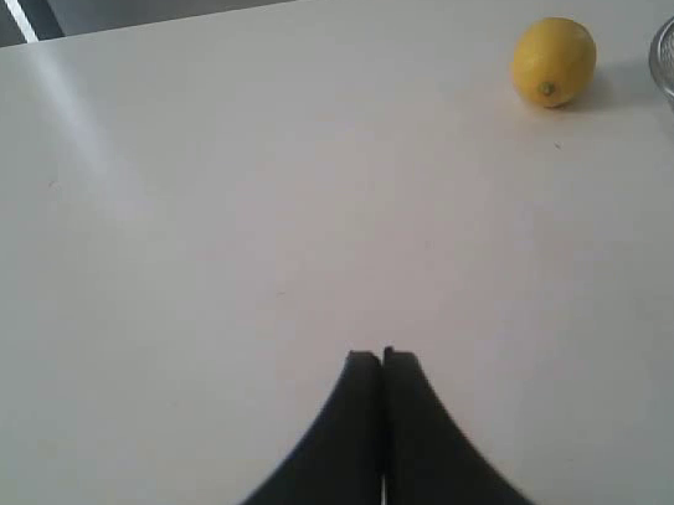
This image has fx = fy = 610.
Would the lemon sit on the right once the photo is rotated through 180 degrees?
No
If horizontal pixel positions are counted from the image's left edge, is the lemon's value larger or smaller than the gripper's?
Larger
